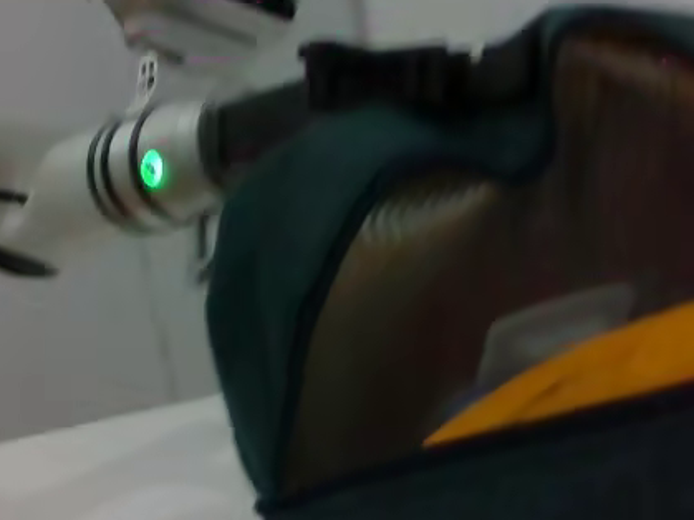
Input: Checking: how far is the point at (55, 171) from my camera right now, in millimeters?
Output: ~514 mm
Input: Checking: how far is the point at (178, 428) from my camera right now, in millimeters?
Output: ~719 mm
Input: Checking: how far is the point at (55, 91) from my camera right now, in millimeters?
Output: ~1240 mm
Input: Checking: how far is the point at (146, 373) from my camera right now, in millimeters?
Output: ~1328 mm
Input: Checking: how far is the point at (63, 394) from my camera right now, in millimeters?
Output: ~1319 mm
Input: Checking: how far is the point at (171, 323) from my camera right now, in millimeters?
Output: ~1318 mm
